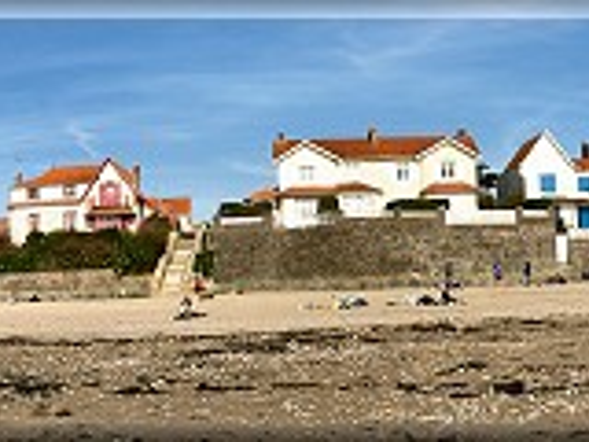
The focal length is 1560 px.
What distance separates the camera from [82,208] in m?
62.0

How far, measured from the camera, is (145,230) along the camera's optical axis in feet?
166

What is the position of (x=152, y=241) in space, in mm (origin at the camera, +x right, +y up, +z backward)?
(-4248, -618, -48376)

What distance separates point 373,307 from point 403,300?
85.0 inches

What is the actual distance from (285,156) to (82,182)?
10220 mm

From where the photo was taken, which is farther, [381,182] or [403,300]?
[381,182]

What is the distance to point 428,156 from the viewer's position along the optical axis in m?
55.9

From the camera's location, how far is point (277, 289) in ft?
141

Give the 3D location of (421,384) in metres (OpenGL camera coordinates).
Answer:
(1.34, -1.72, -16.28)

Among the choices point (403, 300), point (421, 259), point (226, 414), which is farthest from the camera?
point (421, 259)

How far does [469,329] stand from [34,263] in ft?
81.3

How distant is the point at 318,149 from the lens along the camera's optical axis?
182 feet

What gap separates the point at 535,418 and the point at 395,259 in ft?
95.2

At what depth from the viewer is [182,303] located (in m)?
37.1

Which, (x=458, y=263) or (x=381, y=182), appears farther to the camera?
(x=381, y=182)

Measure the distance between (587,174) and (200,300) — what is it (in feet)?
75.9

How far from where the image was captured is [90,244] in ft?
160

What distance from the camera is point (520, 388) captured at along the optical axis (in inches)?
608

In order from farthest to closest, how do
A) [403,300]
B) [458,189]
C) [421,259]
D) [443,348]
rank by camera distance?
[458,189], [421,259], [403,300], [443,348]

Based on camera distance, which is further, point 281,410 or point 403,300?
point 403,300

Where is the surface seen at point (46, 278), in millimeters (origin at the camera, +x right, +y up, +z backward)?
(-7103, -1654, -46263)

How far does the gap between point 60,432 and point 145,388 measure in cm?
382

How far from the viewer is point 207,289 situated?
43013 mm
